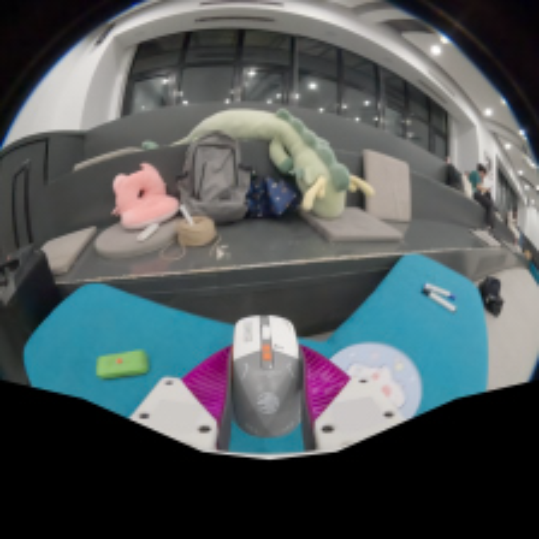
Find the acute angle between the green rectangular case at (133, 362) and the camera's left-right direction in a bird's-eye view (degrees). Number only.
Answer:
25
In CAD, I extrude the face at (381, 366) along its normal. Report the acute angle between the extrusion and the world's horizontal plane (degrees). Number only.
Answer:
88
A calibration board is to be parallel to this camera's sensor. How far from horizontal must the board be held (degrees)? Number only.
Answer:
60
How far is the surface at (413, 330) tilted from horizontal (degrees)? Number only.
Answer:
0
